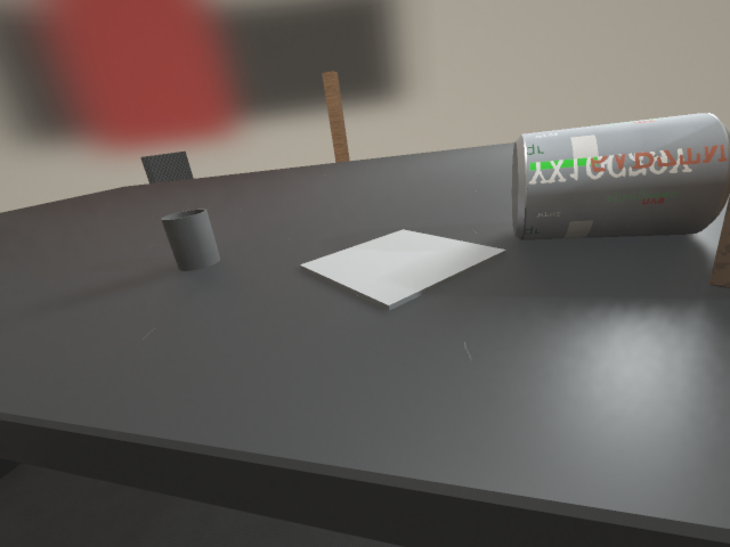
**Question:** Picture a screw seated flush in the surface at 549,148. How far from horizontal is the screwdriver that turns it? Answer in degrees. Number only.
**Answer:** 51

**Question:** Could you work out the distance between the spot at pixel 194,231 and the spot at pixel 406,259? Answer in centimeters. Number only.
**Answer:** 17.6

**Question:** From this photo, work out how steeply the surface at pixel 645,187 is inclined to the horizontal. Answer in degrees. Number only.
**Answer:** 86

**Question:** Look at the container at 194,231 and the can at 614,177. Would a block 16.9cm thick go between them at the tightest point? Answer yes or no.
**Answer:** Yes

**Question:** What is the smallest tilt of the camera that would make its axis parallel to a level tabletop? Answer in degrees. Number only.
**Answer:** 22

